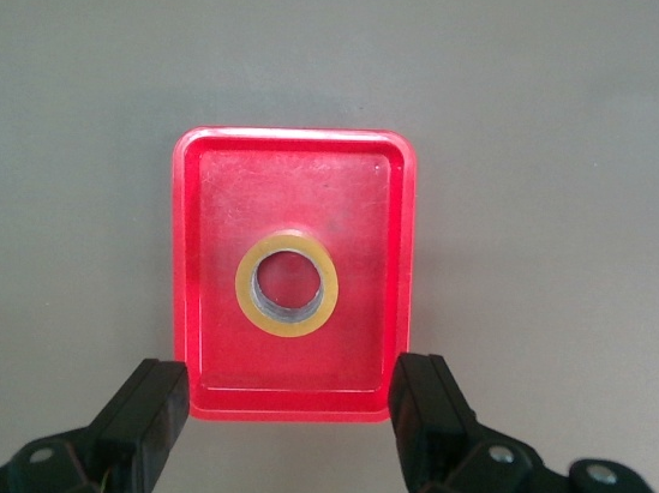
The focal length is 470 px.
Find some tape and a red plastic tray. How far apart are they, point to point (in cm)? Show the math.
Tape: at (286, 322), depth ≈ 50.5 cm
Red plastic tray: at (310, 198), depth ≈ 53.6 cm
Offset in the image plane ≈ 13.8 cm
Depth offset = 53.6 − 50.5 = 3.1 cm
Straight-line distance = √(offset in the image plane² + depth offset²) = √(13.8² + 3.1²) = 14.1 cm
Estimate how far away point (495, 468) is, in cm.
11.4
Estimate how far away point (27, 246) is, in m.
0.538
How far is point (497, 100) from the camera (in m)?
0.527
